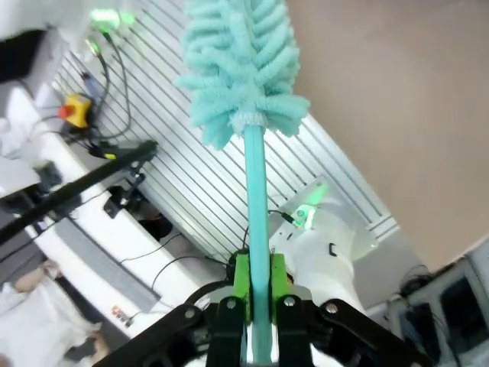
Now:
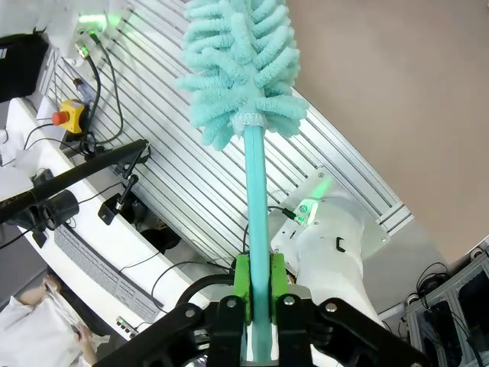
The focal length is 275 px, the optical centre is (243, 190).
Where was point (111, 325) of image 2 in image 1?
[106, 315]
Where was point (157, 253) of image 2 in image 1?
[160, 247]
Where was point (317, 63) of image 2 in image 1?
[326, 86]
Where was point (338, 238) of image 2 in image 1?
[331, 244]
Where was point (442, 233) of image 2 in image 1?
[426, 244]
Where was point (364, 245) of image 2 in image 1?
[355, 249]
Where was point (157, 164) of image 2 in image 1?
[163, 162]
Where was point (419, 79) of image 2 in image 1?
[417, 107]
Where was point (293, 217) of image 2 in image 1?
[291, 221]
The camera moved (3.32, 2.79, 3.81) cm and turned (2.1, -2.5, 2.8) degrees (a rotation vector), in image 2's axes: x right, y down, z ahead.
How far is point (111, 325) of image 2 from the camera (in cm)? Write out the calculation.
In image 1: (106, 315)
Lens distortion: too large to triangulate
Depth by eye ~ 92.4 cm
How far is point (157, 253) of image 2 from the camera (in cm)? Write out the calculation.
In image 1: (160, 247)
Lens distortion: small
Corrected for the turn = (160, 247) rotated by (-2.1, 2.5, -2.8) degrees = (175, 261)
Parallax in x = 175 - 157 = 18 px
Pixels from centre = 175 - 243 = -68 px
Depth = (focal length * move right - pixels from centre * move ahead) / parallax = (275 * 3.32 - (-68) * 3.81) / 18 = (913 - (-259.08)) / 18 = 1172.08 / 18 = 65.1 cm
